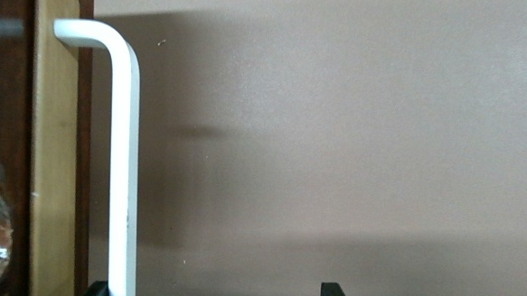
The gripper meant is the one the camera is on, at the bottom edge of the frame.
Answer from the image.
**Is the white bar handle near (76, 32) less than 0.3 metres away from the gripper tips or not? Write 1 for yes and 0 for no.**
1

